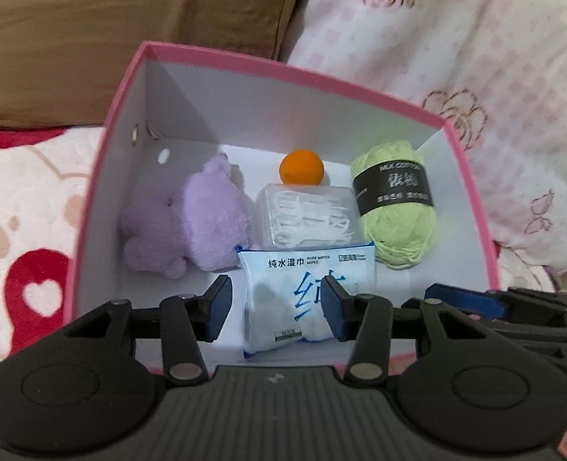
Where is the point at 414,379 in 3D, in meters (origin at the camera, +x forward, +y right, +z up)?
(0.058, 0.029, -0.033)

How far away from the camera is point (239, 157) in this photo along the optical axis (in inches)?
11.35

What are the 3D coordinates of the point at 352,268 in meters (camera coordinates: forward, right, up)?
(0.240, 0.055, -0.031)

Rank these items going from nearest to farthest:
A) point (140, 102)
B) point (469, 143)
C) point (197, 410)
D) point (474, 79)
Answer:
point (197, 410) → point (140, 102) → point (474, 79) → point (469, 143)

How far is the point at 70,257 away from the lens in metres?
0.201

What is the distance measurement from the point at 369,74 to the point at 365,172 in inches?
3.65

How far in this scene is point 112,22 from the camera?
6.86 inches

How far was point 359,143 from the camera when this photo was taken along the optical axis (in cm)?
29.0

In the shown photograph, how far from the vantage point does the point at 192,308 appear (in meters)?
0.100

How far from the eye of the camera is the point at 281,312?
22.0 cm

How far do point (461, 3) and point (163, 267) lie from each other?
0.341 m

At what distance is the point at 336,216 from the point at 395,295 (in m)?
0.104

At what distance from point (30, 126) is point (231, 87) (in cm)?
20.8

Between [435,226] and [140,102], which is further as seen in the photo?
[435,226]

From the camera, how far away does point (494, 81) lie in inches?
9.54

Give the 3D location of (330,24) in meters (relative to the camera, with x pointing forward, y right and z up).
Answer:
(0.237, 0.045, 0.191)

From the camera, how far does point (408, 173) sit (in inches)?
9.99

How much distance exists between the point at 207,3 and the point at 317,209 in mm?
195

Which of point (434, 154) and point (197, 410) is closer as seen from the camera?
point (197, 410)

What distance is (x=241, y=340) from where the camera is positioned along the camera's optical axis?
0.738ft

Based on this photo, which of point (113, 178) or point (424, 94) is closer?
point (113, 178)

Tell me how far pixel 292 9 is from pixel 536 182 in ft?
1.212

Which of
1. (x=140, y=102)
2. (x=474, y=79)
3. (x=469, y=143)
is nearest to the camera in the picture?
(x=140, y=102)
